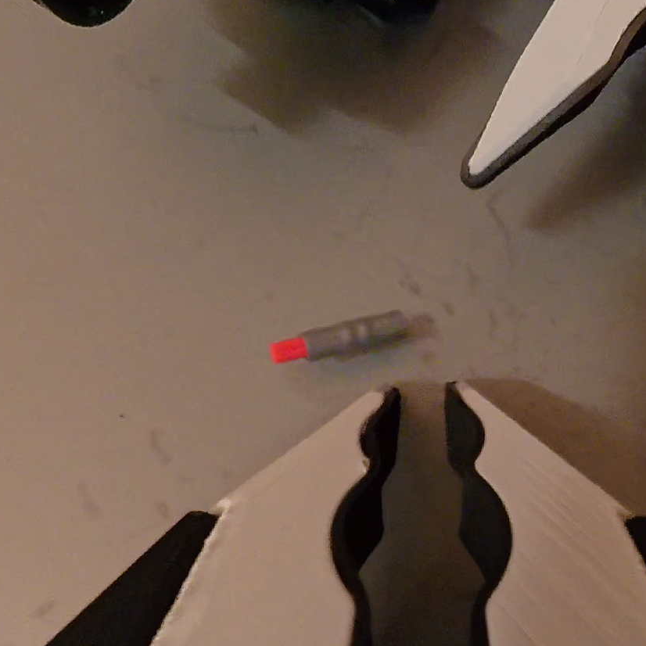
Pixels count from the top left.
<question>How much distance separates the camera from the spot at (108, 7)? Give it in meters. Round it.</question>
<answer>0.13 m</answer>
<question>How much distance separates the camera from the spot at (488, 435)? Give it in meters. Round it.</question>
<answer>0.11 m</answer>
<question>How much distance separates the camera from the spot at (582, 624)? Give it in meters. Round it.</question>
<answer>0.07 m</answer>
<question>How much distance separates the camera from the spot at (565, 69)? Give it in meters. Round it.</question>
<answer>0.12 m</answer>
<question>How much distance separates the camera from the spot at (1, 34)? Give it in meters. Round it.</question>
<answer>0.19 m</answer>
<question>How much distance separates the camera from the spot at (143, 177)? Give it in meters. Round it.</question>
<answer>0.18 m</answer>
